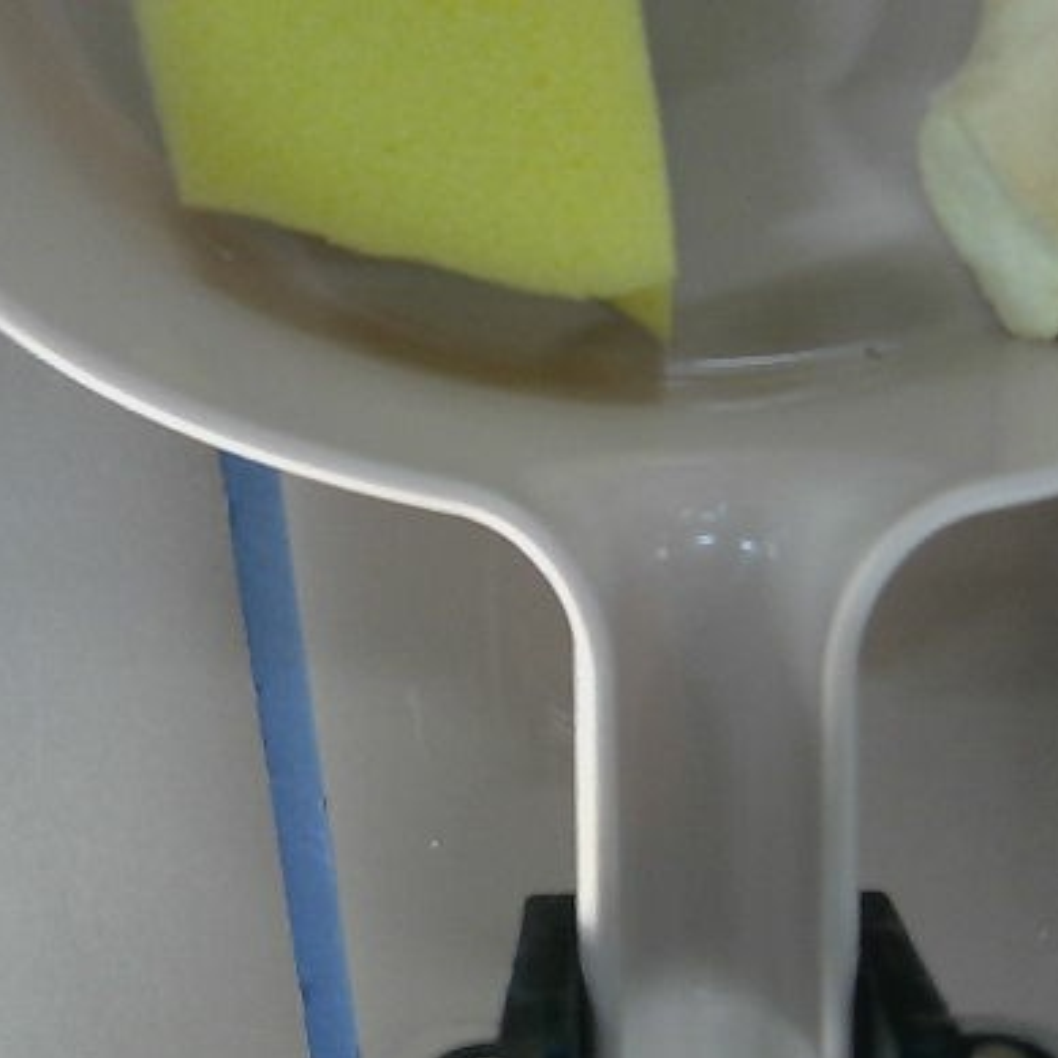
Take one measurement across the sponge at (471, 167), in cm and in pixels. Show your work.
Physical size: about 6.7 cm
Endpoints: (172, 167), (664, 167)
Size in pixels = 664 - 172 = 492 px
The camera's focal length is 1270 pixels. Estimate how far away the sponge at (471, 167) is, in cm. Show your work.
Depth = focal length * physical size / size in pixels = 1270 * 6.7 / 492 = 17.3 cm
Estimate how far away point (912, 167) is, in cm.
18.1
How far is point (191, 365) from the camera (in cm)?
15.3
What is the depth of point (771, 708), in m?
0.141
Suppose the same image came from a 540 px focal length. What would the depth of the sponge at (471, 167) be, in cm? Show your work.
Depth = focal length * physical size / size in pixels = 540 * 6.7 / 492 = 7.4 cm
